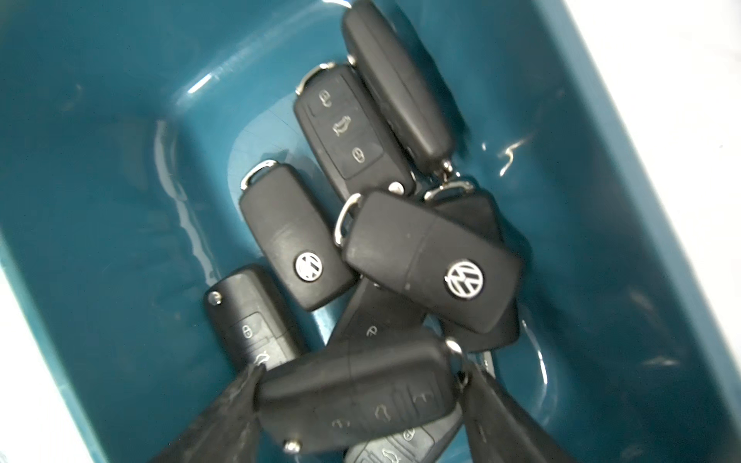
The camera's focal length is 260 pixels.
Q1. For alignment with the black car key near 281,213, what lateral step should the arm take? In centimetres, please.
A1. left: 3.6 cm

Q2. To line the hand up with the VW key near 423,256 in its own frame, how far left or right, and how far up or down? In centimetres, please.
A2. right: 2.1 cm and up: 3.9 cm

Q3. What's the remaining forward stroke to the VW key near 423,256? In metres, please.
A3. about 0.017 m

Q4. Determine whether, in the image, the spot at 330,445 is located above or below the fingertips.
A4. below

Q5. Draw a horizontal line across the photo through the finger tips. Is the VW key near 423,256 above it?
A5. yes

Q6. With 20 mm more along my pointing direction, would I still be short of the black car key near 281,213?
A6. yes

